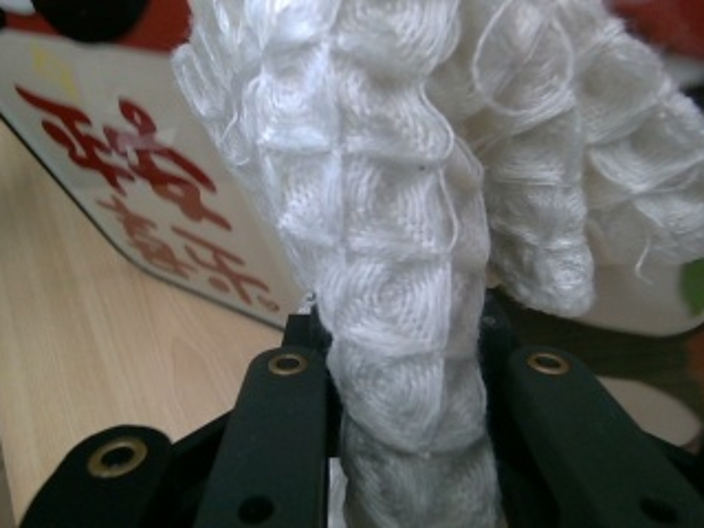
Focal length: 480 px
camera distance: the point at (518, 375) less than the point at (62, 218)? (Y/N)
Y.
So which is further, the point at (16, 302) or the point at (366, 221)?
The point at (16, 302).
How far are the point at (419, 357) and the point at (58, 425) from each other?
0.286 metres.
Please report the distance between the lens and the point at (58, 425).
0.273 metres.
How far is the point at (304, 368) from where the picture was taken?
0.072 metres.
